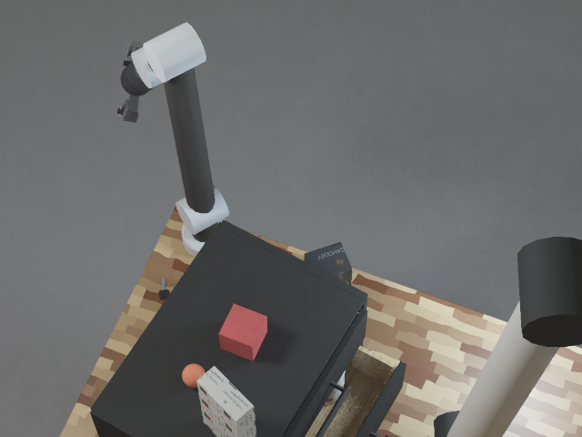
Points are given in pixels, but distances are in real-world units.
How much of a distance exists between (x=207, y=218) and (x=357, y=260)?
1.031m

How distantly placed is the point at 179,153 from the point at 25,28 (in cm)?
165.5

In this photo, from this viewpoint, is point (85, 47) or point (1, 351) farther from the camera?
point (85, 47)

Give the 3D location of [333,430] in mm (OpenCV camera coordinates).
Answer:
(77, 385, 2474)

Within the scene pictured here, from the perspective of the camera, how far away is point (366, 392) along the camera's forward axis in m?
2.509

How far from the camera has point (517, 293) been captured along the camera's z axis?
3476 millimetres

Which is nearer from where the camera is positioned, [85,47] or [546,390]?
[546,390]

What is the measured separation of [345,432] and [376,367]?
0.434 feet

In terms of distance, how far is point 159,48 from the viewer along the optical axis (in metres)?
2.151

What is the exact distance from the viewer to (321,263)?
2531mm

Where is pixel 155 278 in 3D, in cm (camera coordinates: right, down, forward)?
(-26.3, 11.6, 264.4)

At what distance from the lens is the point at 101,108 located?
3756mm

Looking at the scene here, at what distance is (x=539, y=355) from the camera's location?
1864mm

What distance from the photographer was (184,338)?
2.283 meters

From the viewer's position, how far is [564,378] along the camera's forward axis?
8.332 feet

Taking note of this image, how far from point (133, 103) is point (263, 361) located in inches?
23.44

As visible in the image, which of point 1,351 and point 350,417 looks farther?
point 1,351
